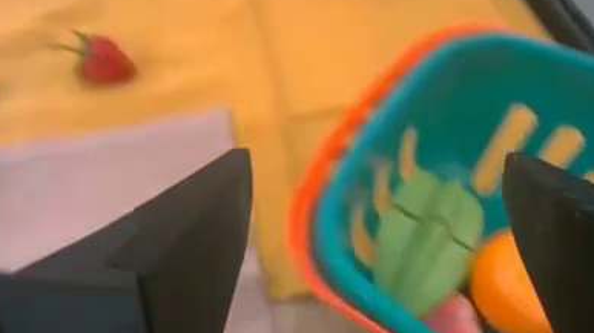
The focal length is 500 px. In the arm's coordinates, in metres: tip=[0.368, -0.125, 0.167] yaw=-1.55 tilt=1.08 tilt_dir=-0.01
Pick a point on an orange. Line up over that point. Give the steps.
Orange: pixel (502, 290)
Where the gripper would land: (342, 320)
Error right in the image ~ 0.080 m
Error up in the image ~ 0.031 m
Image right, in the arm's axes = (cos(yaw), sin(yaw)) = (cos(-1.55), sin(-1.55)) = (0.021, -1.000)
Image up, in the arm's axes = (-sin(yaw), cos(yaw)) = (1.000, 0.021)
Move = error right * image right + error up * image up = 0.080 * (0.021, -1.000) + 0.031 * (1.000, 0.021) = (0.033, -0.079) m
New position = tip + move = (0.368, -0.125) + (0.033, -0.079) = (0.401, -0.204) m
Distance to move = sqrt(0.033**2 + (-0.079)**2) = 0.086 m
Already lined up (within 0.02 m)? 0.086 >= 0.02, so no
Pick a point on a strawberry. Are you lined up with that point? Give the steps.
Strawberry: pixel (106, 68)
Where the gripper would land: (342, 320)
Error right in the image ~ -0.147 m
Error up in the image ~ 0.176 m
Image right, in the arm's axes = (cos(yaw), sin(yaw)) = (cos(-1.55), sin(-1.55)) = (0.021, -1.000)
Image up, in the arm's axes = (-sin(yaw), cos(yaw)) = (1.000, 0.021)
Move = error right * image right + error up * image up = -0.147 * (0.021, -1.000) + 0.176 * (1.000, 0.021) = (0.173, 0.151) m
New position = tip + move = (0.368, -0.125) + (0.173, 0.151) = (0.541, 0.026) m
Distance to move = sqrt(0.173**2 + 0.151**2) = 0.230 m
Lined up (within 0.02 m)? 0.230 >= 0.02, so no
